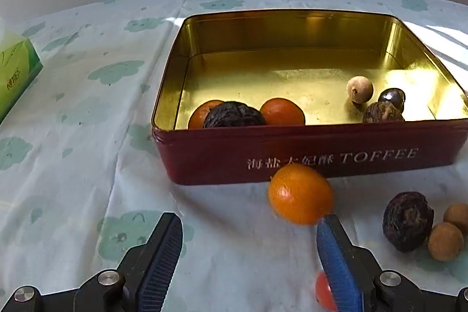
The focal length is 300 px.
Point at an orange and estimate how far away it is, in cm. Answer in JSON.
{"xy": [299, 193], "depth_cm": 16.4}
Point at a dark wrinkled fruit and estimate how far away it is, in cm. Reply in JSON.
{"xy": [407, 221], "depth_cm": 15.7}
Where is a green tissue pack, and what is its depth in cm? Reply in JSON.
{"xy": [6, 62], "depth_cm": 27.5}
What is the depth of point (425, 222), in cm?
15.4
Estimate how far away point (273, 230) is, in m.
0.18
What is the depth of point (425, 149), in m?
0.19
